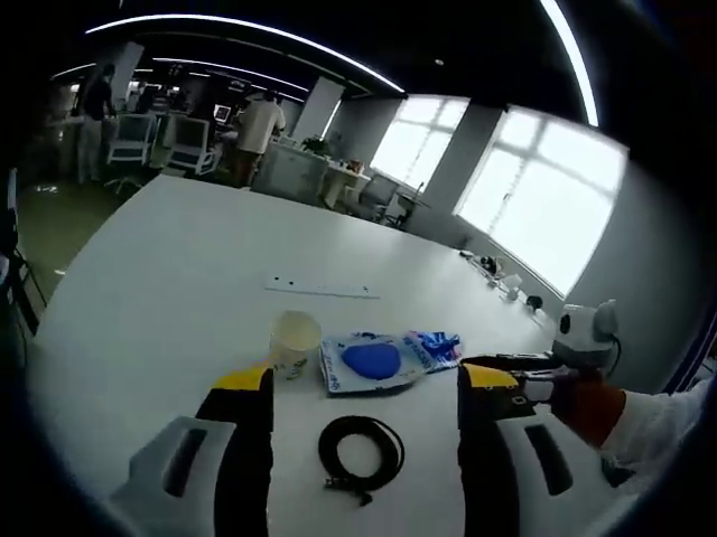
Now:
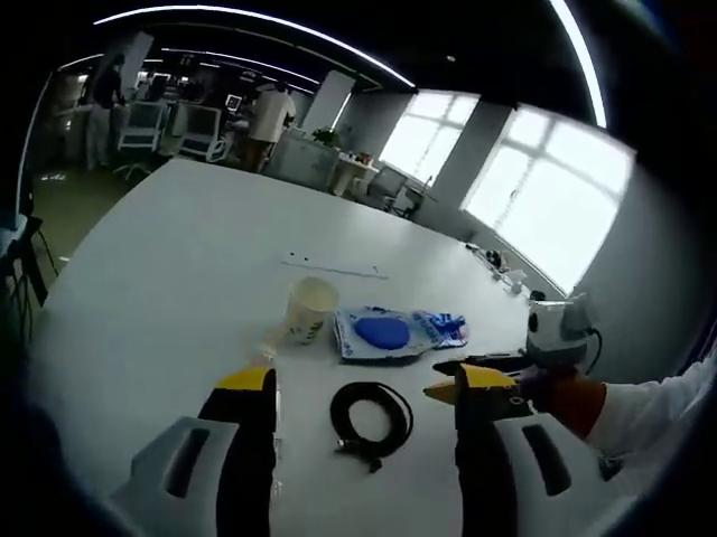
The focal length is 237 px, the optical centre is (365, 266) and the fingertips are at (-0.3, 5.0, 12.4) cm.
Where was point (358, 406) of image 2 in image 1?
[346, 441]
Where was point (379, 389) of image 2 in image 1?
[368, 423]
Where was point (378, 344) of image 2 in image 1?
[366, 374]
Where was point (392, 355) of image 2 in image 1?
[382, 385]
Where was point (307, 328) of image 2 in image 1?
[291, 365]
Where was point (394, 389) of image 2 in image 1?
[384, 422]
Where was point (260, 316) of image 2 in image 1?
[244, 350]
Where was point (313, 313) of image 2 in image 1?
[294, 353]
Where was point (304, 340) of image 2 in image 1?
[289, 375]
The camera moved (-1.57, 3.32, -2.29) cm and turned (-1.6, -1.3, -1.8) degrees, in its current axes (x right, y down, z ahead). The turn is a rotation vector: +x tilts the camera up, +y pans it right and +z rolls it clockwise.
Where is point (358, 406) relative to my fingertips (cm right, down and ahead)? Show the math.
Match in image 1: (346, 441)
Lens distortion: too large to triangulate
Depth by eye: about 27.2 cm
Right of the camera: about -1.0 cm
Down from the camera: about 18.5 cm
Offset = (right, down, depth) - fingertips = (-1.0, 18.5, 27.2) - (-0.3, 5.0, 12.4) = (-0.7, 13.5, 14.8) cm
Is that point where the fingertips would close? no
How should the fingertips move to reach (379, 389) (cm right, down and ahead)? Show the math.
Match in image 1: (368, 423)
Lens distortion: too large to triangulate
Depth by eye: about 30.4 cm
Right of the camera: about 1.9 cm
Down from the camera: about 17.7 cm
Offset = (right, down, depth) - fingertips = (1.9, 17.7, 30.4) - (-0.3, 5.0, 12.4) = (2.2, 12.7, 18.0) cm
Is that point where the fingertips would close? no
